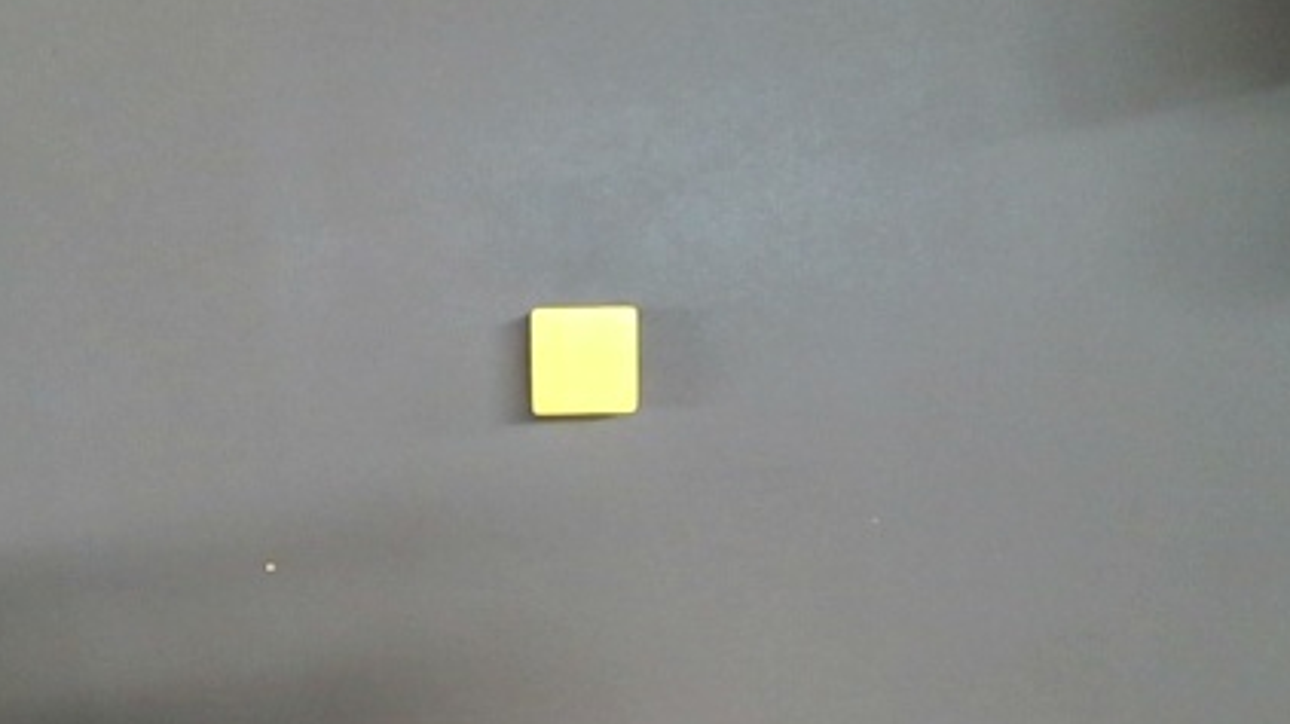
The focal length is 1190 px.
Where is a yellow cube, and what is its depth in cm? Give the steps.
Pixel: (582, 343)
Opposite edges: (583, 307), (583, 413)
Size in the image = 413 − 307 = 106 px
Physical size ≈ 5.0 cm
Depth = focal length × physical size / size in the image = 1190 × 5.0 / 106 = 56.1 cm
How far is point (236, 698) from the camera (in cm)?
62.8
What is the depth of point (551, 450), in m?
0.604
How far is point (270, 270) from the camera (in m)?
0.596
